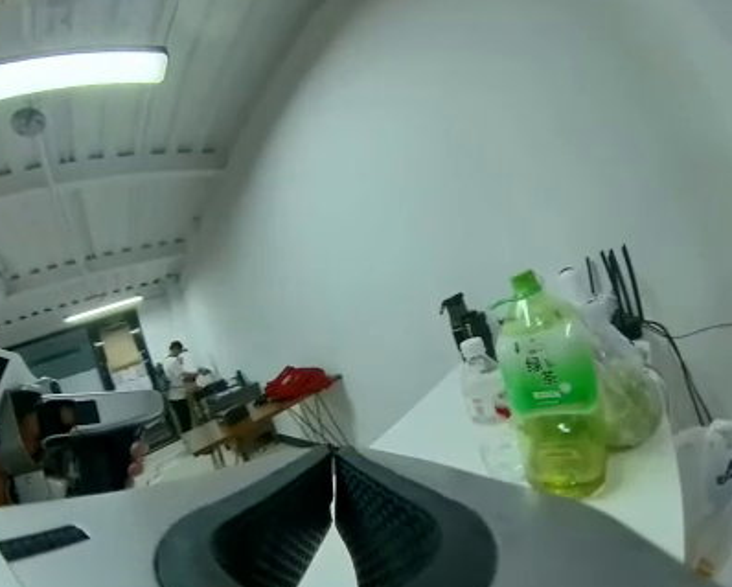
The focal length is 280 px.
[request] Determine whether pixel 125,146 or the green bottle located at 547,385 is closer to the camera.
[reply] The green bottle located at 547,385
